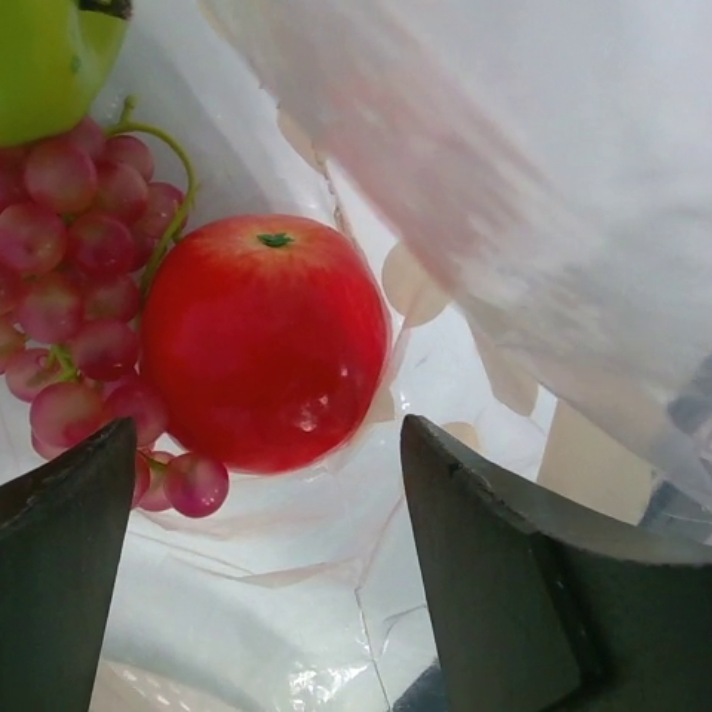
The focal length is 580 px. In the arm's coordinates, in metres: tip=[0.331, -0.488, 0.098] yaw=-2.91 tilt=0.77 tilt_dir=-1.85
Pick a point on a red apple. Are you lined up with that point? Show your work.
Red apple: at (263, 341)
Where the gripper would land if lowered straight down: (259, 421)
Offset right in the picture: about 0.002 m
Offset up in the picture: about 0.021 m
Picture right, in the arm's axes = (cos(yaw), sin(yaw)) = (cos(-2.91), sin(-2.91)) = (-0.973, -0.230)
Picture up, in the arm's axes = (-sin(yaw), cos(yaw)) = (0.230, -0.973)
Move = offset right * picture right + offset up * picture up = 0.002 * (-0.973, -0.230) + 0.021 * (0.230, -0.973) = (0.003, -0.021) m
New position = tip + move = (0.331, -0.488) + (0.003, -0.021) = (0.334, -0.509) m
Length of the move = sqrt(0.003^2 + (-0.021)^2) = 0.021 m
Lined up (within 0.02 m)? 0.021 >= 0.02, so no
